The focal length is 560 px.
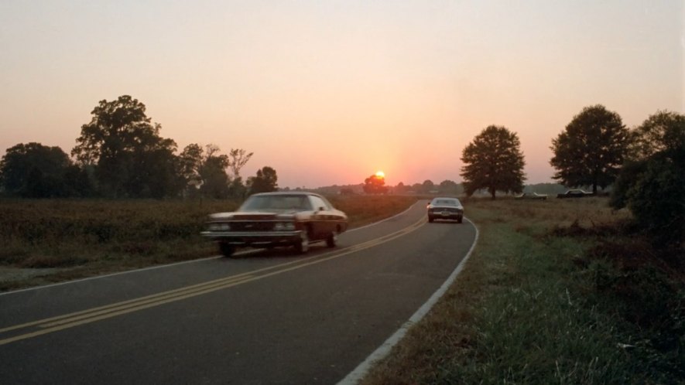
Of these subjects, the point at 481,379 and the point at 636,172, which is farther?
the point at 636,172

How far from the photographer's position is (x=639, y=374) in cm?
504

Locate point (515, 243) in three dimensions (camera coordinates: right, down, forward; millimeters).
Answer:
(5623, 1651, 18328)

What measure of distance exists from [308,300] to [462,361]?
3810 mm

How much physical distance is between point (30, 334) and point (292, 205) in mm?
10098

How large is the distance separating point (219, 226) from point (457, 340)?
963 cm

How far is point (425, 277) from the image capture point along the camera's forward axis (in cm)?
1112

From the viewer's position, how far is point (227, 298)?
850cm

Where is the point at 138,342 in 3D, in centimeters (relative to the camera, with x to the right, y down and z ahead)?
(-213, 157, 589)

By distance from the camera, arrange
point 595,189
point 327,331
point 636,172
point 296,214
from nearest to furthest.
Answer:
point 327,331 < point 296,214 < point 636,172 < point 595,189

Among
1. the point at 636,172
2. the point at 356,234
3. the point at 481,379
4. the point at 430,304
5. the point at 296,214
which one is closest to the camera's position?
the point at 481,379

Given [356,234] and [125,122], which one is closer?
[356,234]

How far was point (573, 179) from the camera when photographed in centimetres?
7412

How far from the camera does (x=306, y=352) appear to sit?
5.63 m

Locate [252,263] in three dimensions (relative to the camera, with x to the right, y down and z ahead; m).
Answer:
(-2.09, 1.65, 13.08)

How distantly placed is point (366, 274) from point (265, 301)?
346 centimetres

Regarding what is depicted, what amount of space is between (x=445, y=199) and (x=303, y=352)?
2919 centimetres

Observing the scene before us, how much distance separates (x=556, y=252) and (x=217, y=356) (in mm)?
12503

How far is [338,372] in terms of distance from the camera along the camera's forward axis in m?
5.02

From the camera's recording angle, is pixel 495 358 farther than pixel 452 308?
No

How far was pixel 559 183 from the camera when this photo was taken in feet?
253

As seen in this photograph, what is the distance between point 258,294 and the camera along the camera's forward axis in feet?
29.1

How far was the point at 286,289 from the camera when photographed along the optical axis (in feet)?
30.6
